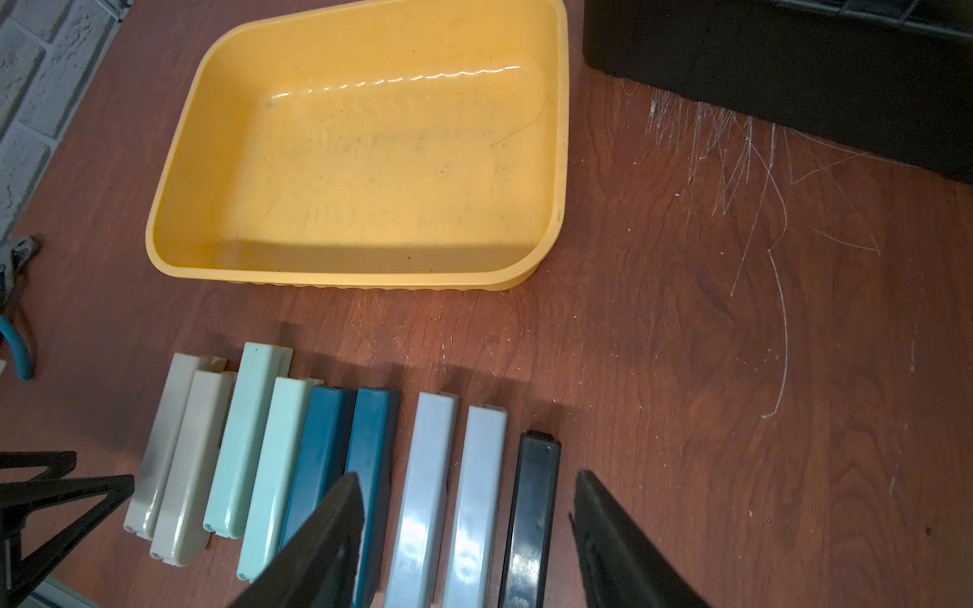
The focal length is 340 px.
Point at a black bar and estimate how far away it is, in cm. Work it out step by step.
Position in the image: (538, 461)
Endpoints: (510, 518), (551, 523)
Size in pixels = sqrt((551 - 510)^2 + (523 - 518)^2) = 41 px
Real size: about 2.5 cm
Distance from the camera = focal length * real size / size in pixels = 340 * 2.5 / 41 = 20.7 cm
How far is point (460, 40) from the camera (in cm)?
32.7
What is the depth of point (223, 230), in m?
0.355
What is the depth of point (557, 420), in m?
0.256
